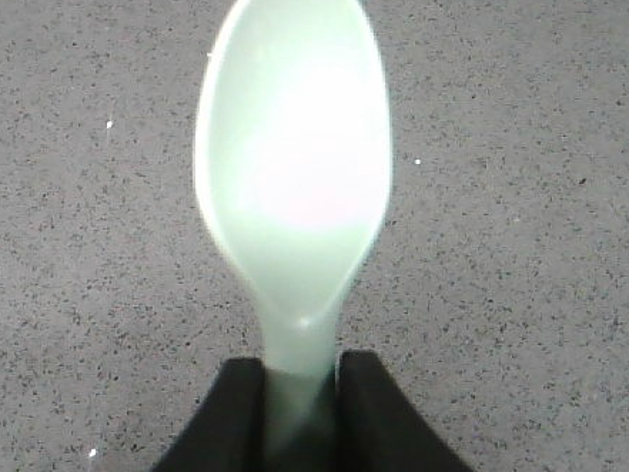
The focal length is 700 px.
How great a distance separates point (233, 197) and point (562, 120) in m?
0.416

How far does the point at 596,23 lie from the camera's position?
20.15 inches

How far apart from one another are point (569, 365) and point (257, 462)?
0.352m

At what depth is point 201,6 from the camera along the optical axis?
498 mm

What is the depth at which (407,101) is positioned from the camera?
1.568ft

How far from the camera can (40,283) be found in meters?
0.414

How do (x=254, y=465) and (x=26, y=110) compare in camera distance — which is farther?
(x=26, y=110)

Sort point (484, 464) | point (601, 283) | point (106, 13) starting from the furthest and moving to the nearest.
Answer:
point (106, 13)
point (601, 283)
point (484, 464)

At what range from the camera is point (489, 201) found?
45.3 cm

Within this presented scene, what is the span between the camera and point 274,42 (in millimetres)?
110

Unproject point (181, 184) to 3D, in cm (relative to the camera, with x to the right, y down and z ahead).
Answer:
(-8.4, -3.2, 44.4)

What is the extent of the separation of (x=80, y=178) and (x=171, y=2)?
149 mm

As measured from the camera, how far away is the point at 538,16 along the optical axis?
0.512m

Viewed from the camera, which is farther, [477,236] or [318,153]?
[477,236]

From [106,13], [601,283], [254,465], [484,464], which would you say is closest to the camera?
[254,465]

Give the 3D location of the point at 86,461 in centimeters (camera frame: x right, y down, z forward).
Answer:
(-12.2, 12.0, 37.8)

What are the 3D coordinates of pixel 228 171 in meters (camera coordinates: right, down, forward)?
(-0.013, -0.010, 0.110)

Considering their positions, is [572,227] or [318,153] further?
[572,227]

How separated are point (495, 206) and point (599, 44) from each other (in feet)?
0.503

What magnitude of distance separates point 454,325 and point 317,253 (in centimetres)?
32.1

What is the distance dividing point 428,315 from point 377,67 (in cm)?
32.0

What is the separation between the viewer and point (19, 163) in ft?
1.451

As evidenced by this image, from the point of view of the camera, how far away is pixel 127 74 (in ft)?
1.550
